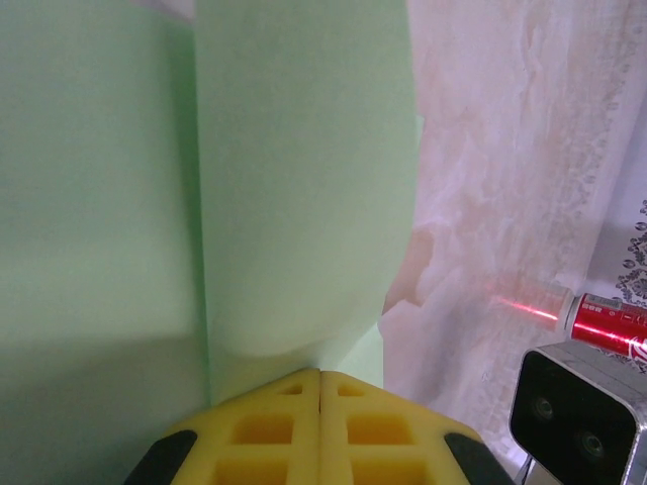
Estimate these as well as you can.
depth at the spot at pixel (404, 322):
13.0 cm.
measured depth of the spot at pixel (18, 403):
4.9 cm.
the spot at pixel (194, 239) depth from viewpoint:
6.2 cm.
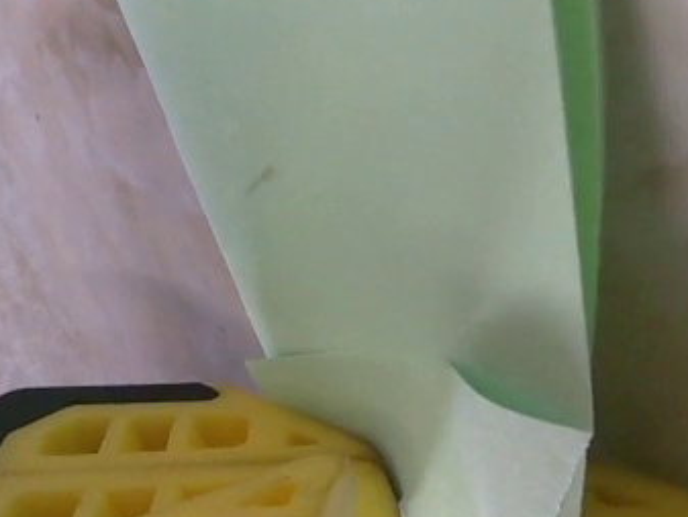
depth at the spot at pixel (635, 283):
8.0 cm.
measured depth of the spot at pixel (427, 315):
10.7 cm.
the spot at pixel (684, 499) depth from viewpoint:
7.6 cm.
